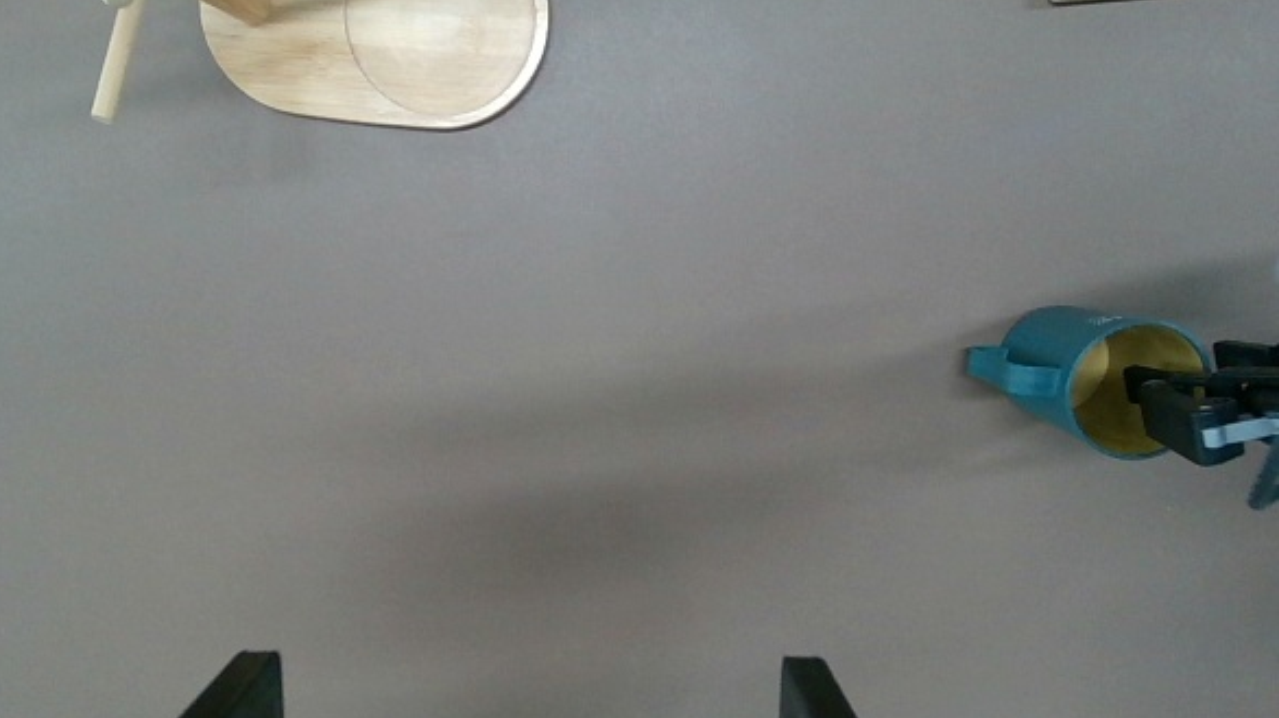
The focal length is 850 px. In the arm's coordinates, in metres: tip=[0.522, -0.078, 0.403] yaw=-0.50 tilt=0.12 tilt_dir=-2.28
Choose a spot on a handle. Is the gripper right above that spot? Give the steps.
Handle: at (1020, 380)
Going straight down, the gripper lands at: (586, 320)
Offset right in the picture ≈ 0.253 m
Offset up in the picture ≈ -0.027 m
Picture right, in the arm's axes = (cos(yaw), sin(yaw)) = (cos(-0.50), sin(-0.50)) = (0.878, -0.479)
Picture up, in the arm's axes = (-sin(yaw), cos(yaw)) = (0.479, 0.878)
Move = offset right × picture right + offset up × picture up = 0.253 × (0.878, -0.479) + (-0.027) × (0.479, 0.878) = (0.209, -0.145) m
New position = tip + move = (0.522, -0.078) + (0.209, -0.145) = (0.731, -0.223) m
Length of the move = √(0.209² + (-0.145)²) = 0.254 m
Lined up (within 0.02 m)? 0.254 ≥ 0.02, so no
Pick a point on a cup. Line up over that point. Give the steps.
Cup: at (1064, 359)
Going straight down, the gripper lands at: (586, 320)
Offset right in the picture ≈ 0.277 m
Offset up in the picture ≈ -0.014 m
Picture right, in the arm's axes = (cos(yaw), sin(yaw)) = (cos(-0.50), sin(-0.50)) = (0.878, -0.479)
Picture up, in the arm's axes = (-sin(yaw), cos(yaw)) = (0.479, 0.878)
Move = offset right × picture right + offset up × picture up = 0.277 × (0.878, -0.479) + (-0.014) × (0.479, 0.878) = (0.237, -0.145) m
New position = tip + move = (0.522, -0.078) + (0.237, -0.145) = (0.759, -0.223) m
Length of the move = √(0.237² + (-0.145)²) = 0.278 m
Lined up before moving (within 0.02 m)? 0.278 ≥ 0.02, so no
